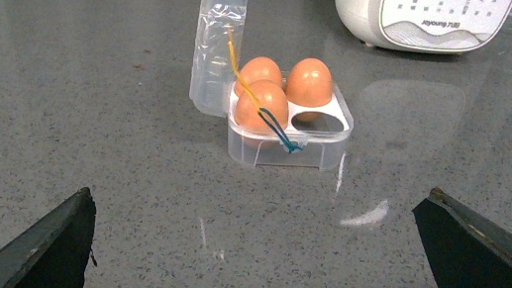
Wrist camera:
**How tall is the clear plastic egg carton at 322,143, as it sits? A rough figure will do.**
4 centimeters

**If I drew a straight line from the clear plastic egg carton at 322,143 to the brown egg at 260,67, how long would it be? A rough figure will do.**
8 centimeters

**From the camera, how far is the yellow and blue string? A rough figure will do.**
30 centimeters

